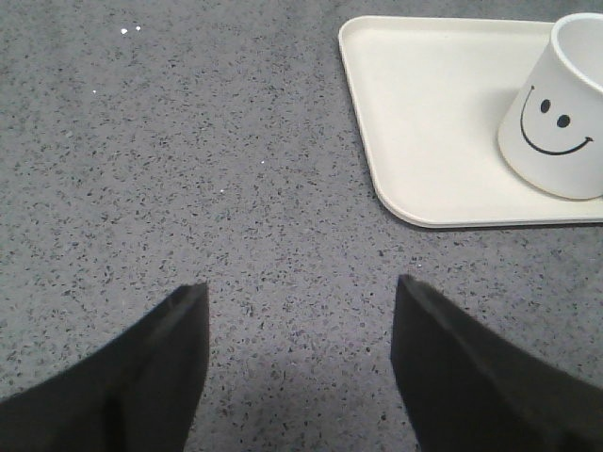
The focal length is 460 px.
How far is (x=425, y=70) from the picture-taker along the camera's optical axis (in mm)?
388

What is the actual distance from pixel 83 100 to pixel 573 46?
334 millimetres

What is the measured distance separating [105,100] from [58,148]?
0.051m

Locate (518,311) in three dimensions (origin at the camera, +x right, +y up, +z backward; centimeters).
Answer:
(12.4, -6.1, -26.7)

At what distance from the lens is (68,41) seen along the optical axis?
0.362m

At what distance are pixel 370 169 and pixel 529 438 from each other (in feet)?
0.806

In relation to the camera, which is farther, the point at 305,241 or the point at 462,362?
the point at 305,241

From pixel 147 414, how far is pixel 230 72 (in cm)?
31.8

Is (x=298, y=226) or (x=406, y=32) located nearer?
(x=298, y=226)

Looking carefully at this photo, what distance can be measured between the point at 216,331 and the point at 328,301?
6.3 centimetres

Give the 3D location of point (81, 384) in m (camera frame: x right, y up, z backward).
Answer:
(-0.034, -0.027, -0.071)

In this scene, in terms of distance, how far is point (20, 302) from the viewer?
0.239 metres

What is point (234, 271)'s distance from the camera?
0.859ft

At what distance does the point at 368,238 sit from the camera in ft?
0.934

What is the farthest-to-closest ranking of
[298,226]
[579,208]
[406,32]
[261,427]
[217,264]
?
[406,32]
[579,208]
[298,226]
[217,264]
[261,427]

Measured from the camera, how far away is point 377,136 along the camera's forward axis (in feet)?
1.104

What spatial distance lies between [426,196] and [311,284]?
0.104m

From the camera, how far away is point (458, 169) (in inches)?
12.81

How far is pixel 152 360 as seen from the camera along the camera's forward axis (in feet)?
0.265

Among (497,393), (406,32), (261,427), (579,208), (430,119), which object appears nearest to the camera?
(497,393)

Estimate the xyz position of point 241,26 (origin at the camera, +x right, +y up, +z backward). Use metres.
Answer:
(-0.052, 0.154, -0.400)

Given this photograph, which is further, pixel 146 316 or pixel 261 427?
pixel 261 427

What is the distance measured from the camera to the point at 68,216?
271 mm
